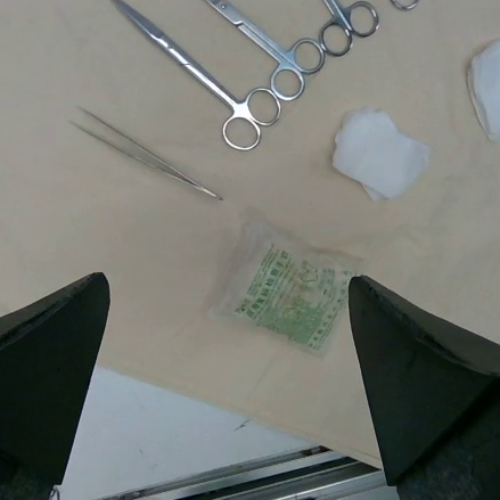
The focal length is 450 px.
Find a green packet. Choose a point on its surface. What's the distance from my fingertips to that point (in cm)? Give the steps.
Where the fingertips would meet: pixel (229, 283), depth ≈ 14.9 cm
Green packet: pixel (286, 286), depth ≈ 35.6 cm
Ahead = object depth − fingertip depth = 35.6 − 14.9 = 20.7 cm
Right of the fingertips ≈ 3.8 cm
Down from the fingertips ≈ 2.6 cm
Distance = √(ahead² + right² + down²) = √(20.7² + 3.8² + 2.6²) = 21.2 cm
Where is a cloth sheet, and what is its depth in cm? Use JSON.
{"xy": [8, 204], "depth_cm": 34.8}
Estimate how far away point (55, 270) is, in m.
0.36
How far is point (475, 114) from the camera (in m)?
0.38
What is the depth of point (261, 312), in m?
0.36
